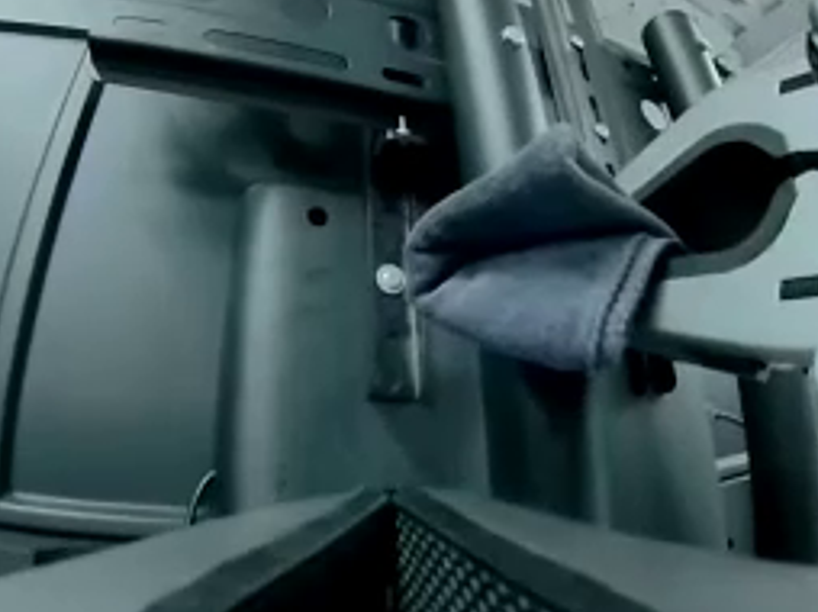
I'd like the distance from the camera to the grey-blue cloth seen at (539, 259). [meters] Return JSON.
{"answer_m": 0.144}
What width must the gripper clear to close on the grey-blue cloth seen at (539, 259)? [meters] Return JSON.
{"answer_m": 0.064}
